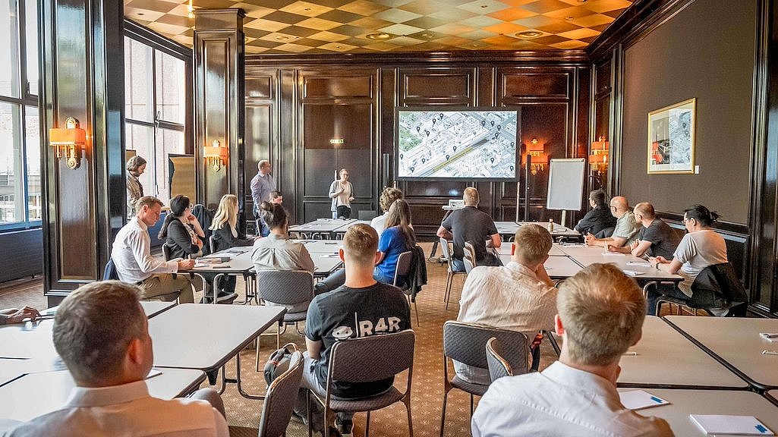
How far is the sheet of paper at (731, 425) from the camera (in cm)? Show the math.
Opposite edges: (689, 417), (775, 434)
Real span ≈ 27.1 cm
Span in the image = √((775 − 689)² + (434 − 417)²) = 88 px
Focal length ≈ 590 px
Distance from the camera = focal length × real span / span in the image = 590 × 27.1 / 88 = 181.7 cm
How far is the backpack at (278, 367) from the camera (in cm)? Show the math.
Opposite edges: (263, 376), (297, 348)
Real span ≈ 21.1 cm
Span in the image = √((297 − 263)² + (376 − 348)²) = 44 px
Distance from the camera = focal length × real span / span in the image = 590 × 21.1 / 44 = 282.9 cm
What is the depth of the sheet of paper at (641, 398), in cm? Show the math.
Opposite edges: (623, 405), (668, 401)
Real span ≈ 15.3 cm
Span in the image = √((668 − 623)² + (405 − 401)²) = 45 px
Distance from the camera = focal length × real span / span in the image = 590 × 15.3 / 45 = 200.6 cm
